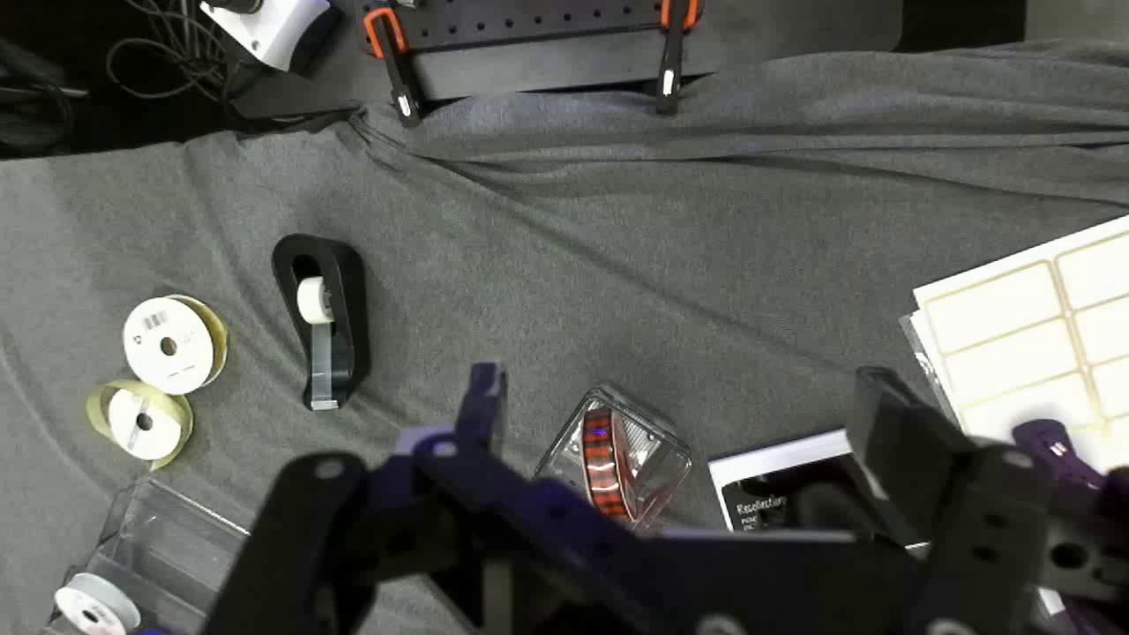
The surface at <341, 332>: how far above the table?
About 4.9 cm

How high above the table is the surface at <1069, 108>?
About 1.9 cm

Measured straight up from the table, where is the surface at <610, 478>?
About 12.4 cm

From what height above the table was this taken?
About 59.7 cm

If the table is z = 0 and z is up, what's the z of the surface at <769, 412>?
About 0.0 cm

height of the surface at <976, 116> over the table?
About 1.5 cm

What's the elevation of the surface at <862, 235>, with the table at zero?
About 0.0 cm

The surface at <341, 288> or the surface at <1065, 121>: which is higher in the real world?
The surface at <341, 288>

